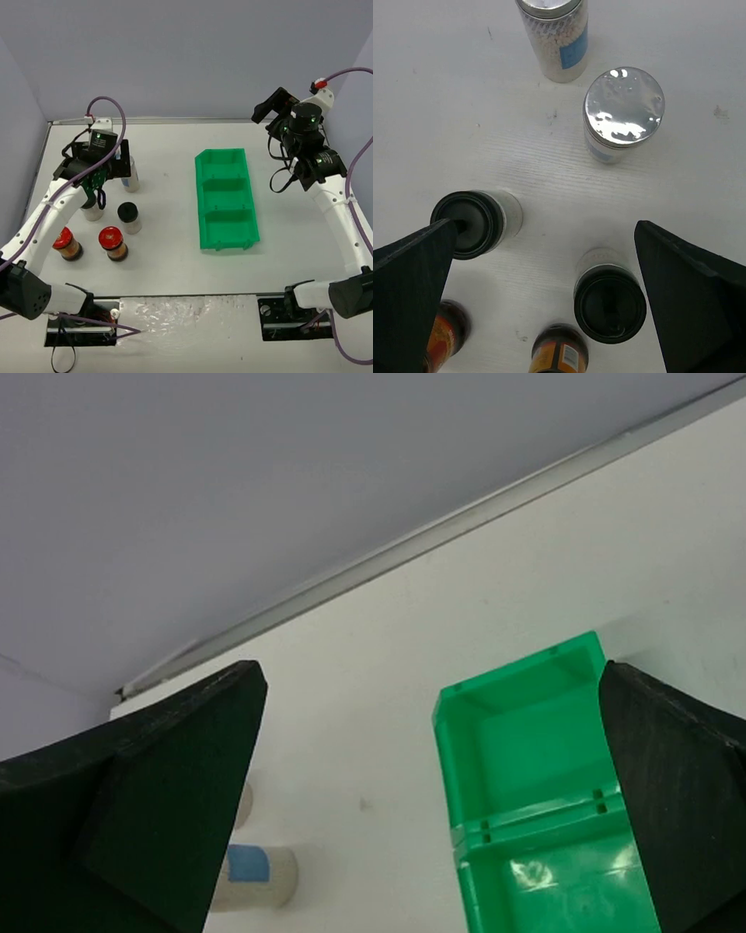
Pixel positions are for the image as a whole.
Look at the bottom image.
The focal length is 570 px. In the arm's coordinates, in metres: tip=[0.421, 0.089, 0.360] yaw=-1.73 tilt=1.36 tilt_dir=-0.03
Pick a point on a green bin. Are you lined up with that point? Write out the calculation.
Green bin: pixel (457, 728)
Where the gripper would land if it went straight down: (683, 805)
Gap right in the image ≈ -0.178 m
Gap up in the image ≈ 0.075 m
Image right, in the arm's axes = (cos(yaw), sin(yaw)) = (cos(-1.73), sin(-1.73)) = (-0.159, -0.987)
Image up, in the arm's axes = (-sin(yaw), cos(yaw)) = (0.987, -0.159)
Move = gap right * image right + gap up * image up = -0.178 * (-0.159, -0.987) + 0.075 * (0.987, -0.159) = (0.102, 0.164) m
Target = tip + move = (0.421, 0.089) + (0.102, 0.164) = (0.523, 0.253) m
Length of the move = sqrt(0.102^2 + 0.164^2) = 0.193 m
Lined up (within 0.02 m)? 0.193 >= 0.02, so no
